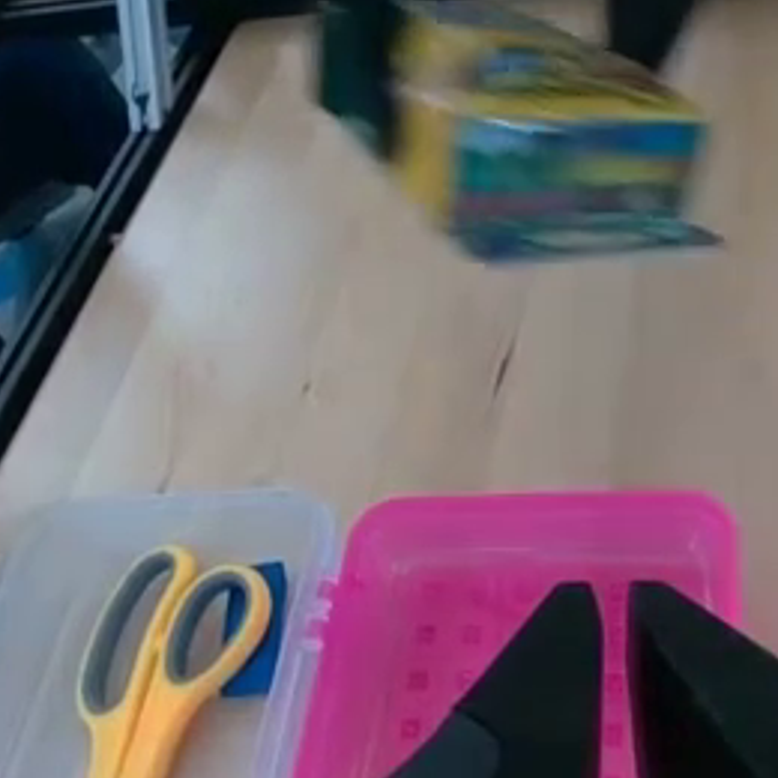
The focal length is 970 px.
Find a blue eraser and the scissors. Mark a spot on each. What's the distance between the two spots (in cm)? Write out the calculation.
Blue eraser: at (249, 680), depth: about 34.8 cm
Scissors: at (136, 725), depth: about 33.5 cm
Difference in the image plane: about 3.9 cm
Depth difference = 34.8 - 33.5 = 1.3 cm
Straight-line distance = sqrt(difference in the image plane^2 + depth difference^2) = sqrt(3.9^2 + 1.3^2) = 4.1 cm
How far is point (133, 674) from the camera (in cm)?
34.7
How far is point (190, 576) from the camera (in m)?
0.37
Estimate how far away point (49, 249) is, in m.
1.54
